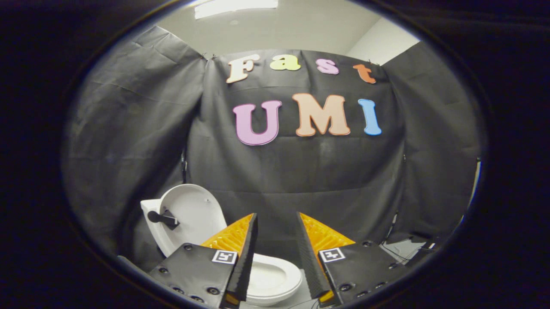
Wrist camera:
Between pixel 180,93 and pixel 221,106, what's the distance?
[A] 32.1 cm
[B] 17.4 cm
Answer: A
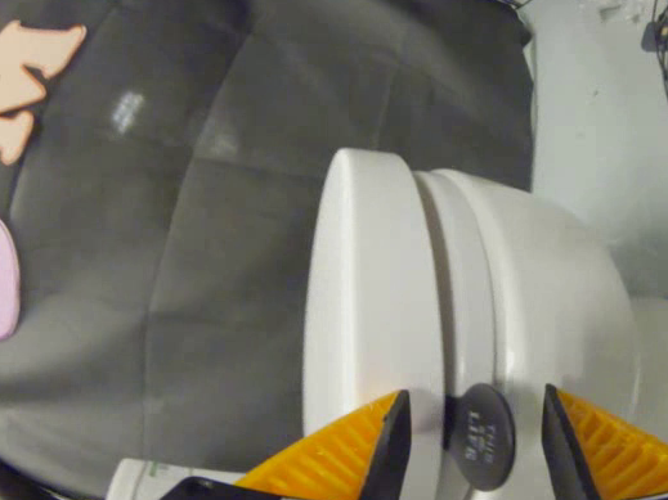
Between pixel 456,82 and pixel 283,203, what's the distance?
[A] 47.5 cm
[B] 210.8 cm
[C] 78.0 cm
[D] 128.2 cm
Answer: A
